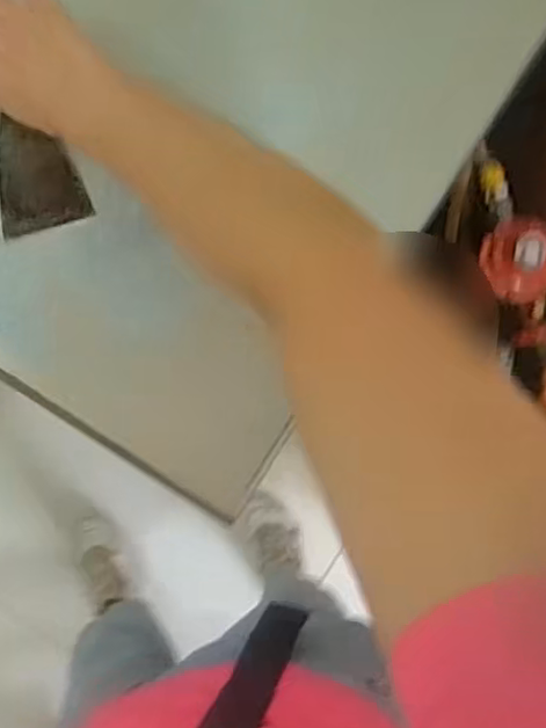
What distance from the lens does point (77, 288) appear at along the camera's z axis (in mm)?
564

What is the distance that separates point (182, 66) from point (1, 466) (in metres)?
0.926

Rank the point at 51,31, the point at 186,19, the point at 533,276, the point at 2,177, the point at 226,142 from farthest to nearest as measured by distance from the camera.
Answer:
the point at 533,276 > the point at 186,19 > the point at 2,177 > the point at 51,31 > the point at 226,142

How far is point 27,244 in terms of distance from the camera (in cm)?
54.8

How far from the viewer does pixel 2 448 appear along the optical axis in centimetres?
131.8

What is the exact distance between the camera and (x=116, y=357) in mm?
577

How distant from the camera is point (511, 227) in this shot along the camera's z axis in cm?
82.4

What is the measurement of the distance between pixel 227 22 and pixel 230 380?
302 mm

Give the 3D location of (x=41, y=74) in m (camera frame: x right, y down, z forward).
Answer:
(-0.149, -0.184, 0.468)

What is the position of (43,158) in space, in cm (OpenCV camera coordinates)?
(-17.3, -15.4, 54.4)

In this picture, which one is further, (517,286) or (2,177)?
(517,286)

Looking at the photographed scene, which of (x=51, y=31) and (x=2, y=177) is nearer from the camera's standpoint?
(x=51, y=31)

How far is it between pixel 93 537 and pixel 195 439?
2.594 ft

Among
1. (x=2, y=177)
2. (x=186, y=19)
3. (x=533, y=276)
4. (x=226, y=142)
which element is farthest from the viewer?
(x=533, y=276)

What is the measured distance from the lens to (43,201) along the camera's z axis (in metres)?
0.544

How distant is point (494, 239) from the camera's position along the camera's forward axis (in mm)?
833

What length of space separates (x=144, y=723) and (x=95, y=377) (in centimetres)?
27.2

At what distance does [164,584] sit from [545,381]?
2.444 ft

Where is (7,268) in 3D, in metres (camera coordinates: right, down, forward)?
(-0.205, -0.073, 0.547)

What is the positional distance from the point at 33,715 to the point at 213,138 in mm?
1007

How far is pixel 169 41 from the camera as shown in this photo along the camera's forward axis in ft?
2.066

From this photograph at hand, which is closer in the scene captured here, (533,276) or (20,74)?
(20,74)

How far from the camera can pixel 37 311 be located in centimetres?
56.0
